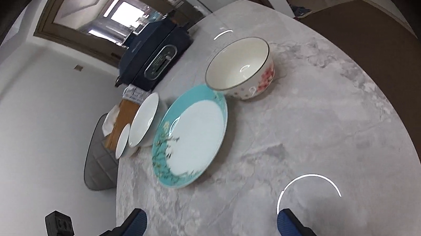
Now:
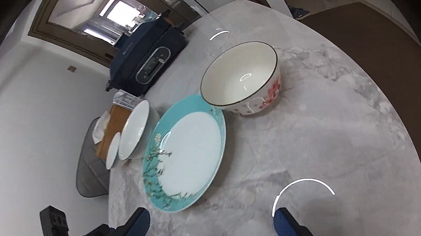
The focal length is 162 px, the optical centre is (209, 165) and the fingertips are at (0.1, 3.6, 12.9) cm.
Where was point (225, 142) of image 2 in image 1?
[226, 123]
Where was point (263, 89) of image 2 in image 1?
[257, 74]
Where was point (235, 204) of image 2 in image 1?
[236, 177]
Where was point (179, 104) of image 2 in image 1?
[186, 94]
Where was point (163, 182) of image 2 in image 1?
[171, 164]
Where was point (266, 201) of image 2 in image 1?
[264, 172]
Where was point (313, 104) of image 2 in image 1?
[304, 88]
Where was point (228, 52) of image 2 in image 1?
[228, 47]
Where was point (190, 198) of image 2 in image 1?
[195, 175]
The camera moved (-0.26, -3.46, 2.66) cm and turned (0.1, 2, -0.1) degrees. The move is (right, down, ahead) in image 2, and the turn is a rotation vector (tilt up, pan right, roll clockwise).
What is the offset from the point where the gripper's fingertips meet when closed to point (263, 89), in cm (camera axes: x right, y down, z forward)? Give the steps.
Match in image 1: (257, 74)
Lens distortion: too large to triangulate
Depth by eye ≈ 15.7 cm
Right of the camera ≈ 5.9 cm
Down from the camera ≈ -8.3 cm
Offset = (right, down, depth) - fingertips = (5.9, -8.3, 15.7) - (0.1, 3.6, 12.9) = (5.8, -11.9, 2.8) cm
Between the fingers? no
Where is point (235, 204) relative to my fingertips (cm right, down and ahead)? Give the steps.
Match in image 1: (236, 177)
Lens distortion: small
Without the rotation = (236, 177) rotated by (-0.1, -2, 0.1) degrees = (230, 177)
Shift in y = 177 - 204 = -27 px
Pixels from centre = 177 - 165 = 12 px
Depth = (focal length · move down - pixels from centre · move ahead) / shift = (162 · (-3.46) - 12 · 2.66) / (-27) = (-560.52 - 31.92) / (-27) = -592.44 / (-27) = 21.9 cm
Right of the camera = (x - centre x) · depth / focal length = (235 - 209) · 21.9 / 162 = 3.5 cm
Down from the camera = (y - centre y) · depth / focal length = (204 - 165) · 21.9 / 162 = 5.3 cm
Offset = (right, down, depth) - fingertips = (3.5, 5.3, 21.9) - (0.1, 3.6, 12.9) = (3.4, 1.7, 9.0) cm
Between the fingers? no
